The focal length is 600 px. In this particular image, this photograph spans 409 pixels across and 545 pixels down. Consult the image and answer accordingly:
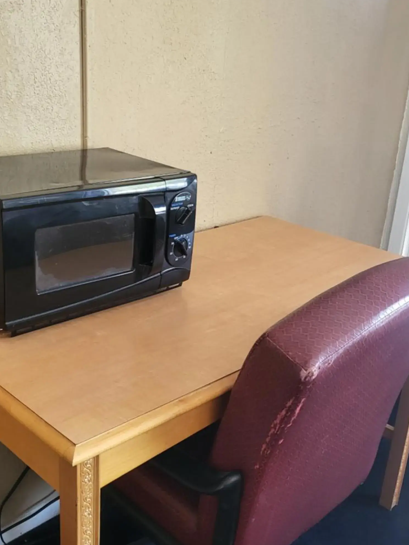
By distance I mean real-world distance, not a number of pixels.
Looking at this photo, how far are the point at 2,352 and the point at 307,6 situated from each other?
1.40 meters

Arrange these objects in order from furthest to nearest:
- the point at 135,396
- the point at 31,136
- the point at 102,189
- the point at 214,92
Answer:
the point at 214,92, the point at 31,136, the point at 102,189, the point at 135,396

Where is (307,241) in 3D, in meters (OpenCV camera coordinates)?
(0.30, -0.09, 1.73)

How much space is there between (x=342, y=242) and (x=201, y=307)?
0.68m

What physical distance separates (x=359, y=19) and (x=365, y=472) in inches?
58.1

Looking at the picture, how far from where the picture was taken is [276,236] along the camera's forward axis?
1757mm

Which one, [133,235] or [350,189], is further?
[350,189]

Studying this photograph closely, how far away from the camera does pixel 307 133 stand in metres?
2.01

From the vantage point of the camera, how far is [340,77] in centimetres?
204

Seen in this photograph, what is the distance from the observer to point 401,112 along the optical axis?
2.34 meters

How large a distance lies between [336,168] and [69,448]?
5.40 feet

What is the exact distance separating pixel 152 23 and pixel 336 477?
110cm

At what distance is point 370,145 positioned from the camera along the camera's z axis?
7.49ft

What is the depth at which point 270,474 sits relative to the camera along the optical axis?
3.04 ft

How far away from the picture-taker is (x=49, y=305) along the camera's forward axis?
1.09 meters

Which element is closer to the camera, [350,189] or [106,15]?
[106,15]

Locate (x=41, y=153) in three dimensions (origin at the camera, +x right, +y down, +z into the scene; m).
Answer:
(-0.35, -0.26, 1.32)

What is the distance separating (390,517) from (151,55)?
147 cm

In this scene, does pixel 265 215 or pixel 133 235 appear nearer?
pixel 133 235

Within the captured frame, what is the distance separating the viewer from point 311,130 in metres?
2.02

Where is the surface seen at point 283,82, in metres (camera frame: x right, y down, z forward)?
(0.24, -0.58, 1.86)

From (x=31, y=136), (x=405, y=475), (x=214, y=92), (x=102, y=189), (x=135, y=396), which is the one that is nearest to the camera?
(x=135, y=396)

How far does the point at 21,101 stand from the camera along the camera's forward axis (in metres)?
1.27
